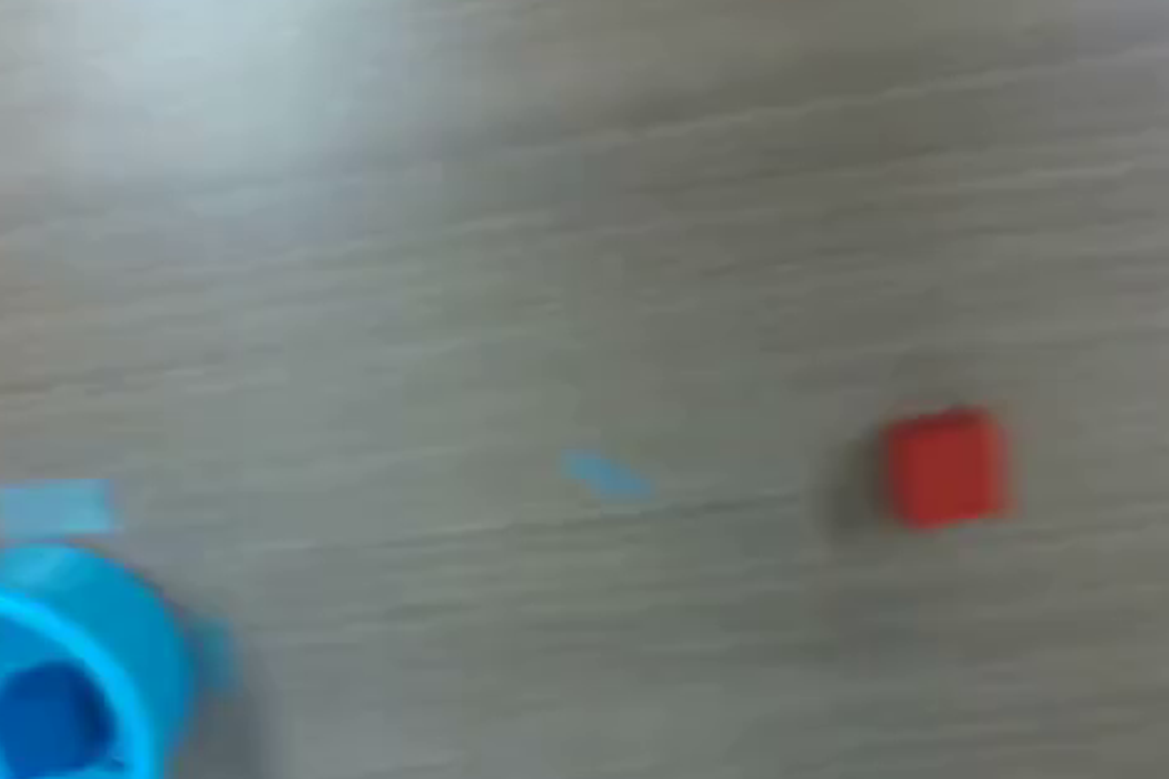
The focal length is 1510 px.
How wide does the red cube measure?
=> 30 millimeters
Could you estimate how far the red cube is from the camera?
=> 402 millimeters
